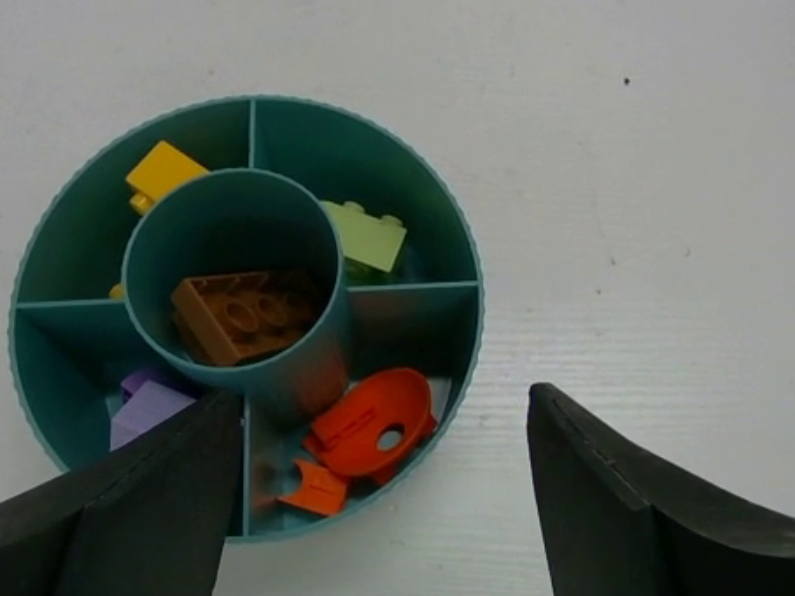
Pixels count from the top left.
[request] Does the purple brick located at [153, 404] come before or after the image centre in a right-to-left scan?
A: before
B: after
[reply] B
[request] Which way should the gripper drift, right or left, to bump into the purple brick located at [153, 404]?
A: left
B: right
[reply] A
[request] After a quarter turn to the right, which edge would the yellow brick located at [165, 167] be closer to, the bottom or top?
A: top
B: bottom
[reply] A
